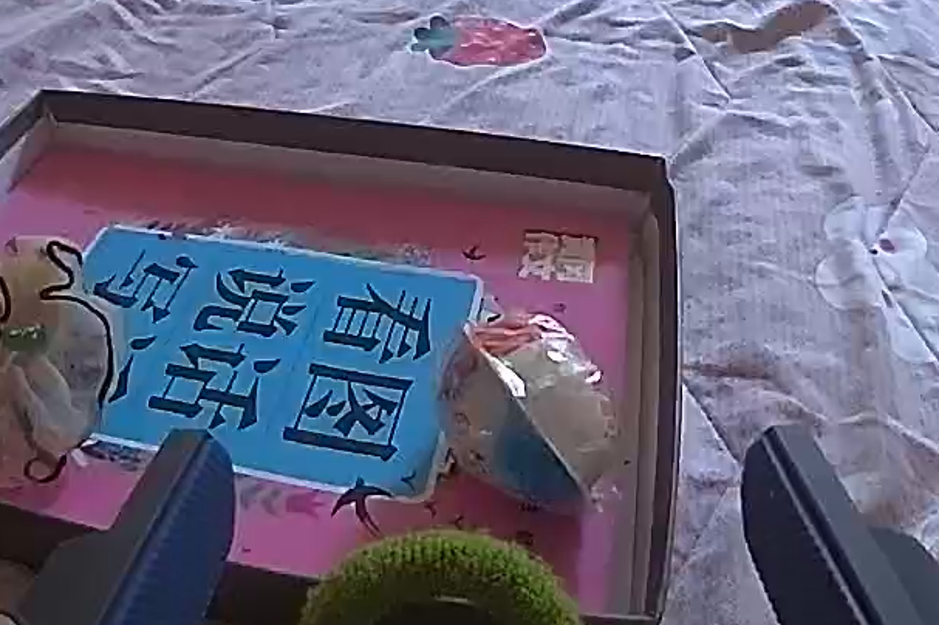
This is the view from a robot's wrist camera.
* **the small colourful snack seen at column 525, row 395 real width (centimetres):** 4.7
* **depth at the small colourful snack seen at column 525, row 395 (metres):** 0.262
